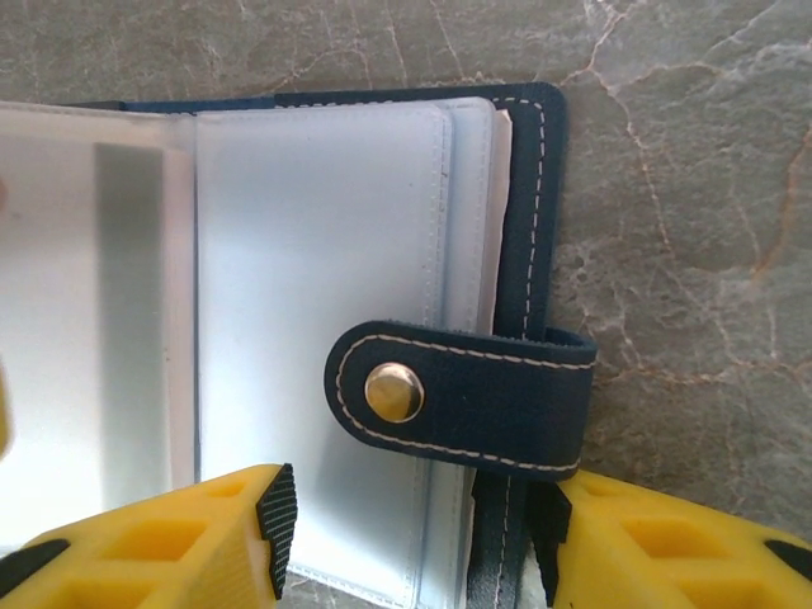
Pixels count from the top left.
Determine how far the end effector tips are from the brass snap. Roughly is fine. Roughly 26 millimetres.
